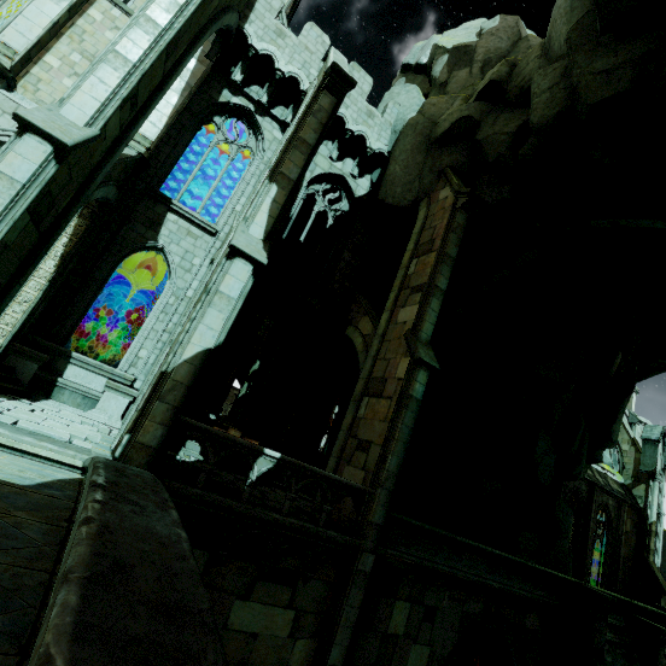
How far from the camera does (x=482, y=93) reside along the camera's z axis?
1464 centimetres

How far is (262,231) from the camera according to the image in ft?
31.5

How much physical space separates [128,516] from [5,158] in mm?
7317

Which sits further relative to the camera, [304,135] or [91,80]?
[304,135]

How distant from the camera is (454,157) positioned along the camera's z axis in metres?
15.0

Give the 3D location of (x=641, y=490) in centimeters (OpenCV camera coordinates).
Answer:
(2042, 1041, 2514)

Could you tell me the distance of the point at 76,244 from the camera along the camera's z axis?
39.8 feet

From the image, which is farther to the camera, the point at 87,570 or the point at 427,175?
the point at 427,175

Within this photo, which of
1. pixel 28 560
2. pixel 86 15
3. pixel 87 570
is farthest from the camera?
pixel 86 15

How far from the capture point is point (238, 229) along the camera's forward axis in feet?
30.2

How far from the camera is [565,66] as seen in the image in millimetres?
10725

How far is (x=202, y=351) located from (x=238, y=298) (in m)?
1.43

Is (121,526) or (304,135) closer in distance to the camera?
(121,526)

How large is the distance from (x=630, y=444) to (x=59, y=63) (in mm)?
37203

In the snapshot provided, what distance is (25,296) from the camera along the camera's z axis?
11403 millimetres

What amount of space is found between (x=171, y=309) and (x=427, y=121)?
13257 mm

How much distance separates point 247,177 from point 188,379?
34.5ft

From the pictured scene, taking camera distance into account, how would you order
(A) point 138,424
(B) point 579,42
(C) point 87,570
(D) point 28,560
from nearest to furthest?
1. (C) point 87,570
2. (D) point 28,560
3. (A) point 138,424
4. (B) point 579,42

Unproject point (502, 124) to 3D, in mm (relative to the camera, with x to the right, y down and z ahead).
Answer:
(6333, -7775, 14005)

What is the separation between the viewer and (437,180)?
1527 centimetres

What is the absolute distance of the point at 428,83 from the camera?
2128 cm

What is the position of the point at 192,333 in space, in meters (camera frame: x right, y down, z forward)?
(-2.95, 0.01, 8.24)

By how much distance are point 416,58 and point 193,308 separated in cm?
2133
